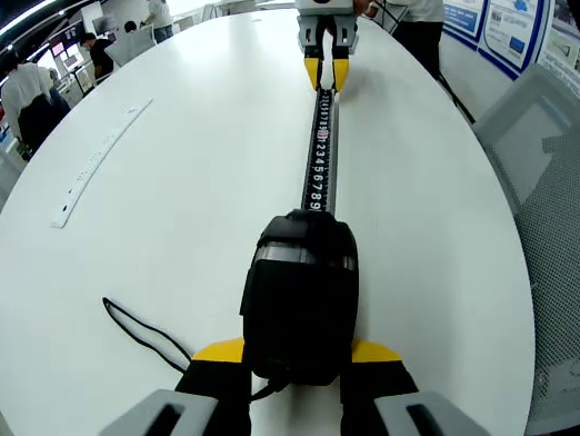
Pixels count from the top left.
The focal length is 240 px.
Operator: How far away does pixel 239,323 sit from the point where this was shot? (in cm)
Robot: 15.1 centimetres.
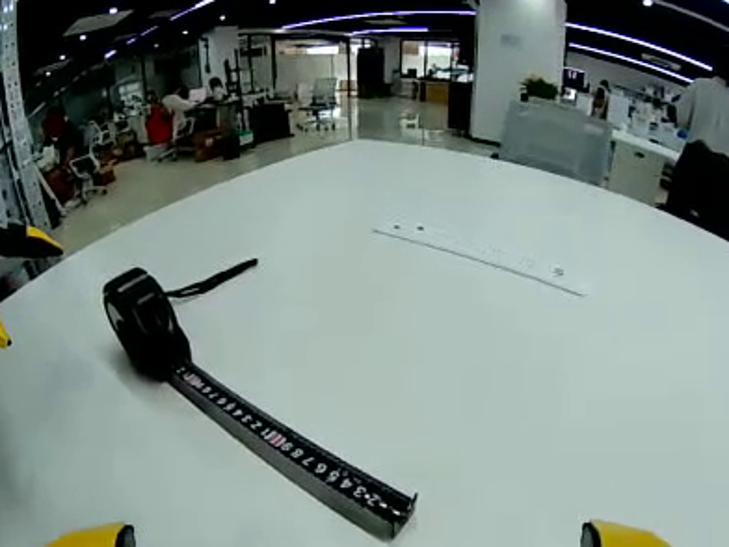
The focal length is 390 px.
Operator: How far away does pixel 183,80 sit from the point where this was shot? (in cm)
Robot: 560.7 centimetres.
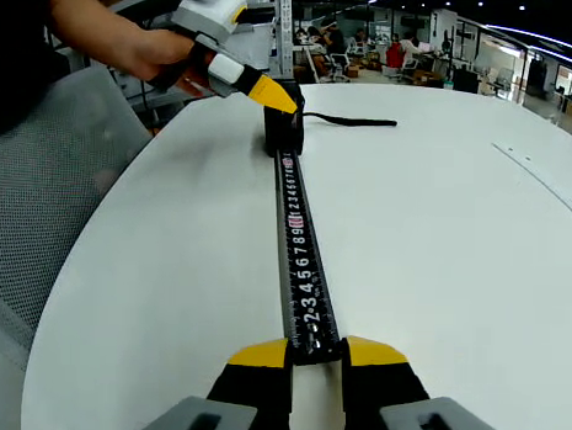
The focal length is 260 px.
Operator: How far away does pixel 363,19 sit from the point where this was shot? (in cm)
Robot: 478.0 centimetres.
